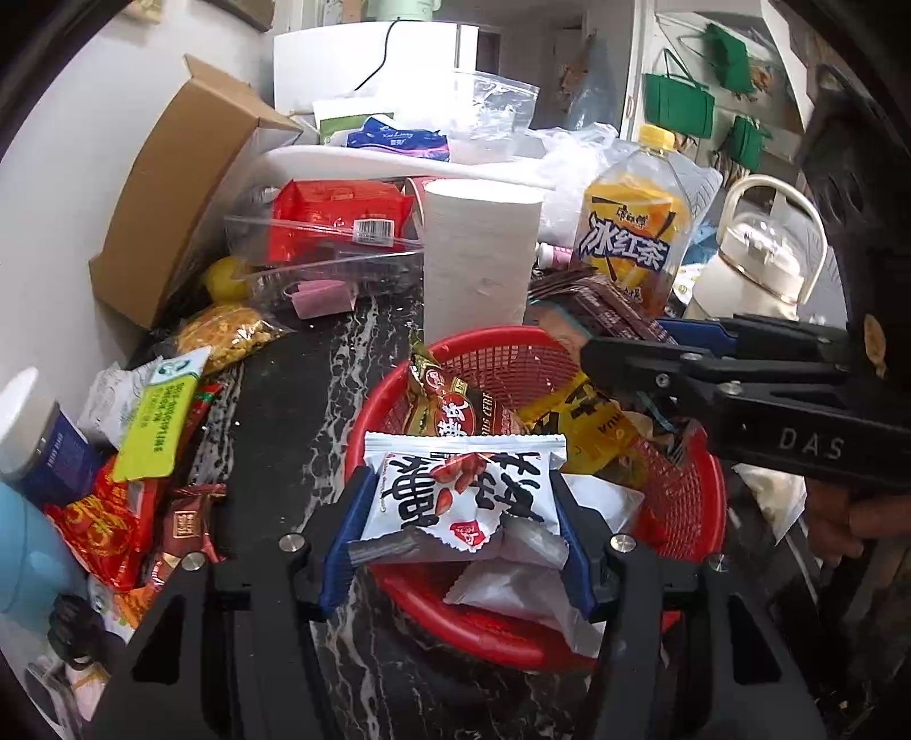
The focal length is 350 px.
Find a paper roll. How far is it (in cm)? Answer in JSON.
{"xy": [479, 224], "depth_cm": 18.4}
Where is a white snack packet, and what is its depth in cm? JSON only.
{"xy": [415, 515], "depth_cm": 9.4}
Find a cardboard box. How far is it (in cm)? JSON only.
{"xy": [191, 168], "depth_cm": 17.8}
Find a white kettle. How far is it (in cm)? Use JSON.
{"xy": [738, 283], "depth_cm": 17.8}
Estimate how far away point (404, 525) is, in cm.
9.1
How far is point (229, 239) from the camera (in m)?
0.26
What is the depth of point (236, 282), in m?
0.28
